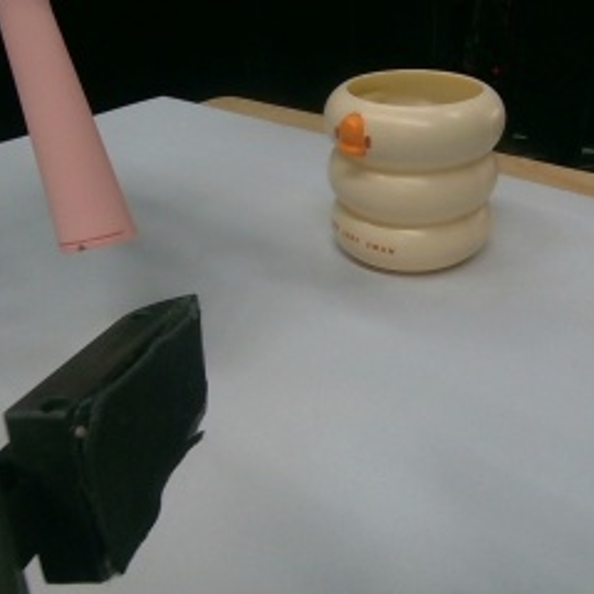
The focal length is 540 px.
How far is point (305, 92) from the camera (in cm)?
144.1
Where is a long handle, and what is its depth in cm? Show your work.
Pixel: (92, 223)
Edge pixels: (28, 128), (90, 111)
Apparent span = √((90 - 28)² + (128 - 111)²) = 64 px
True span ≈ 2.4 cm
Distance from the camera = focal length · true span / apparent span = 540 · 2.4 / 64 = 20.2 cm
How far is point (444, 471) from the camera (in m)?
0.212
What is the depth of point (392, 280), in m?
0.321
